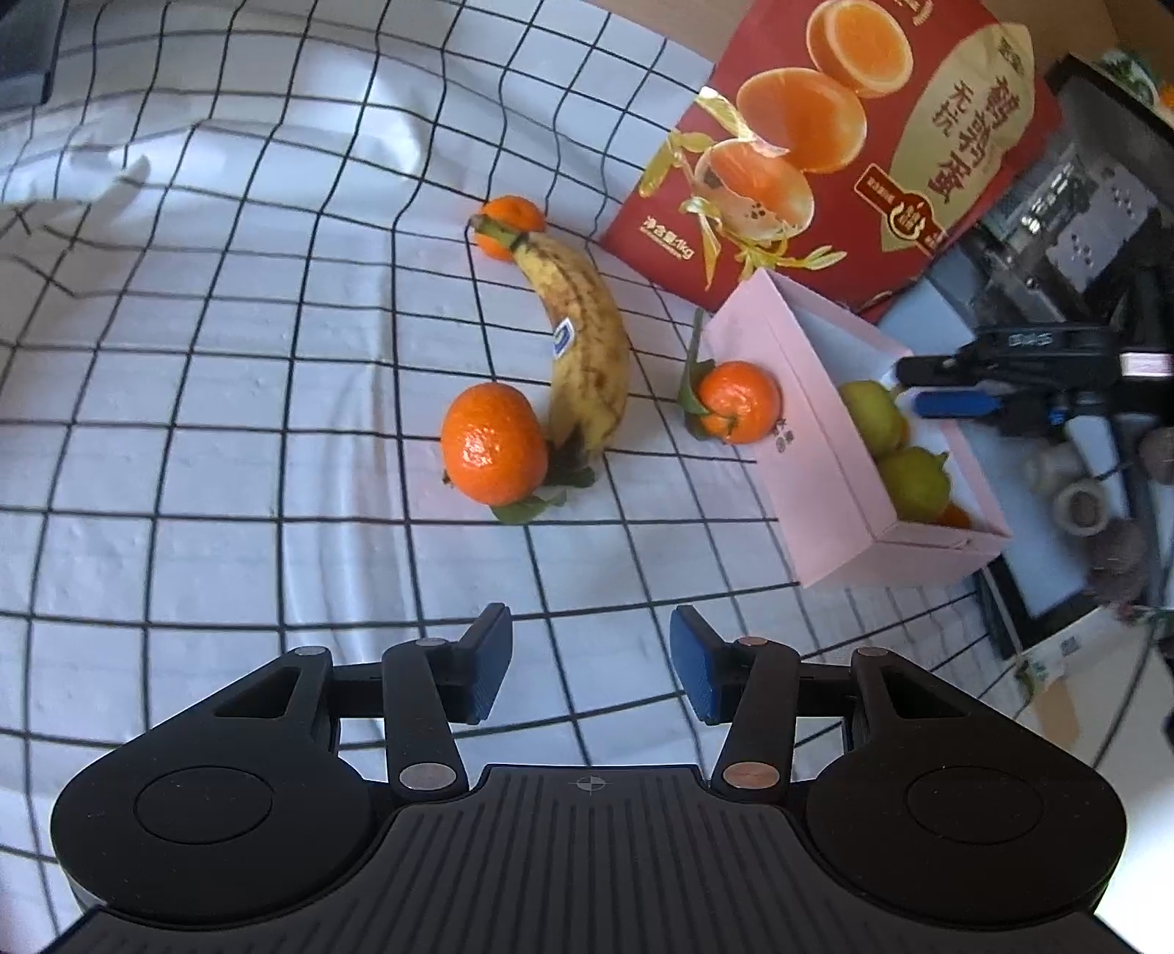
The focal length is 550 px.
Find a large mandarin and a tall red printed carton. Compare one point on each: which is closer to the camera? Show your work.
Large mandarin: pixel (494, 445), depth: about 18.3 cm
Tall red printed carton: pixel (844, 133), depth: about 27.5 cm
Depths: 18.3 < 27.5
Closer to the camera: large mandarin
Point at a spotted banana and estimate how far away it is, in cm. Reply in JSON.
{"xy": [588, 346], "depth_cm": 24.6}
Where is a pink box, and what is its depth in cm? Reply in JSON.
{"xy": [822, 456], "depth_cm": 26.7}
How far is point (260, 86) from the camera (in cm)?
20.5
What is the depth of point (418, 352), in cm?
24.0
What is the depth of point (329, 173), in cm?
23.7
